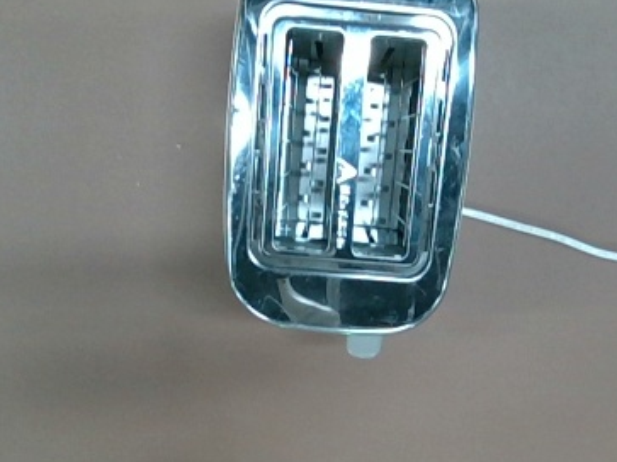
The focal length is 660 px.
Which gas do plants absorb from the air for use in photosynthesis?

Carbon dioxide

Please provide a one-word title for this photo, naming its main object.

Toaster

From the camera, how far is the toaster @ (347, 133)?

41.8 cm.

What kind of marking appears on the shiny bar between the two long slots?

Pale lettering

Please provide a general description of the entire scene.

A shiny, silver two-slot toaster is seen from above on a plain brownish surface. Both slots are empty, and a pale cord extends from it towards the right edge of the photo.

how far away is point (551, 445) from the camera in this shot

62.2 cm.

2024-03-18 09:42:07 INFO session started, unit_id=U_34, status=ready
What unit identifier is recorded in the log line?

The recorded unit identifier is U_34.

